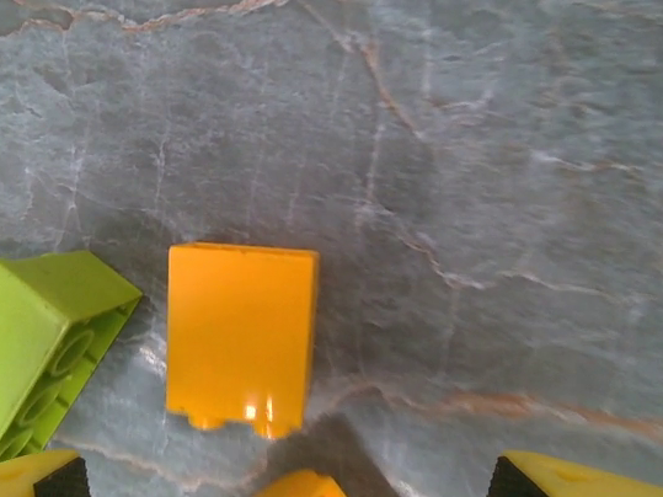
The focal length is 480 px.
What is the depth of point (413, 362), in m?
0.12
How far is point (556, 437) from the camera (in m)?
0.11
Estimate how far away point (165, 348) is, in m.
0.12
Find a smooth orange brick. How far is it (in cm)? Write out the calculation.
Location: (241, 336)
Endpoints: (233, 421), (244, 247)
Apparent size = sqrt((244 - 233)^2 + (421 - 247)^2) = 174 px
Real size ≈ 3.9 cm
Distance = focal length * real size / apparent size = 480 * 3.9 / 174 = 10.8 cm
